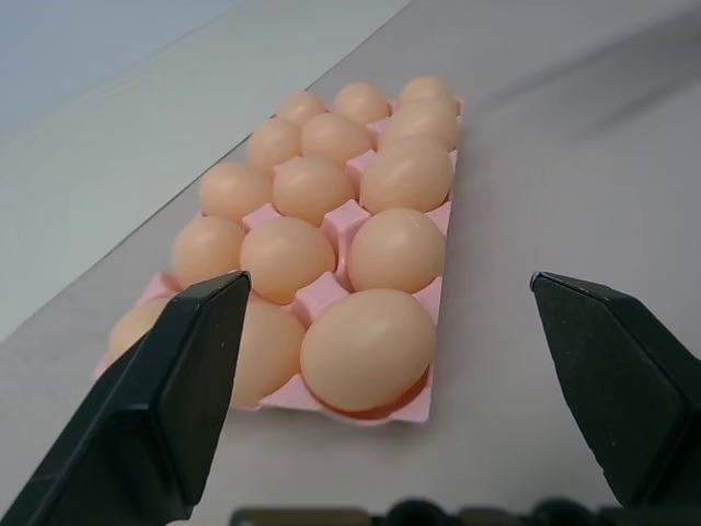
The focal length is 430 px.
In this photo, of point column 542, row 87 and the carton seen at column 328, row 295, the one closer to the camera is the carton seen at column 328, row 295.
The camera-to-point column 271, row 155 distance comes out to 258 millimetres.
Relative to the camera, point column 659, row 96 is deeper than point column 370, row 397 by 137 millimetres.
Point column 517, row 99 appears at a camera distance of 314 millimetres.
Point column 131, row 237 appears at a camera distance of 291 millimetres.
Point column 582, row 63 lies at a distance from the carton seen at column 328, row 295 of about 301 millimetres.
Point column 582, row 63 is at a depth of 332 millimetres.
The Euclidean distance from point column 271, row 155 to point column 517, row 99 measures 187 millimetres.
